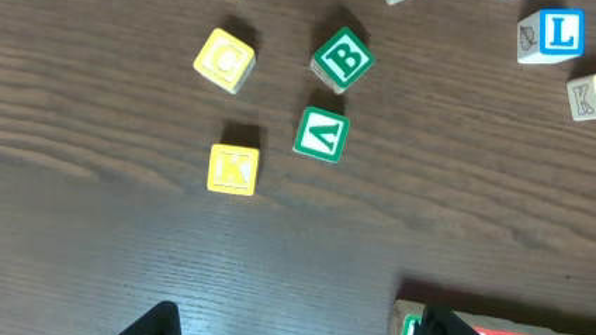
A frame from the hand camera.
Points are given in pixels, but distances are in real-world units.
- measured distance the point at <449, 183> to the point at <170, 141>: 20 centimetres
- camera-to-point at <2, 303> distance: 32 centimetres
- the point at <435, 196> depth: 33 centimetres
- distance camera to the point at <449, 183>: 33 centimetres
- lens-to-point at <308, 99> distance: 32 centimetres
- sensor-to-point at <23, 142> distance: 32 centimetres
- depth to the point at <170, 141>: 32 centimetres
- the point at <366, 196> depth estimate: 33 centimetres
